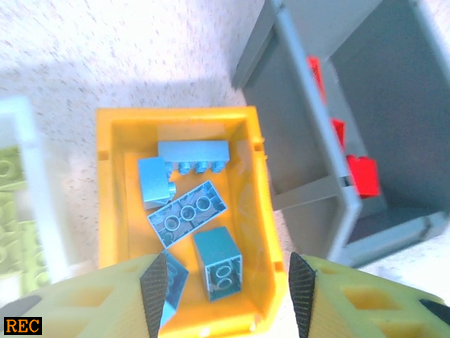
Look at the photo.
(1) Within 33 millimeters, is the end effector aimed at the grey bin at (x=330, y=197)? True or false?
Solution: False.
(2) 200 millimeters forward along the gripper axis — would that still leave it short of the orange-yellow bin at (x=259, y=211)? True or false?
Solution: False.
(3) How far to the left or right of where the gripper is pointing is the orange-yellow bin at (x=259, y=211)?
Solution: Right by 23 millimeters.
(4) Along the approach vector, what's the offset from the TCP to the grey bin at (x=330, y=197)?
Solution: 96 millimeters.
